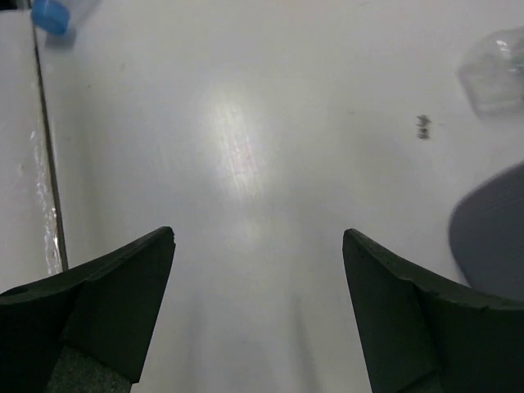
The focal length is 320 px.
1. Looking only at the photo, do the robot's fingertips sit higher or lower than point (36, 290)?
Higher
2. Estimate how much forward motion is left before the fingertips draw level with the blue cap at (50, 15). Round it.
Around 26 centimetres
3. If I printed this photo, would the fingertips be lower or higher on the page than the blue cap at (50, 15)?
Lower
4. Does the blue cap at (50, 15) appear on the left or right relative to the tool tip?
Left
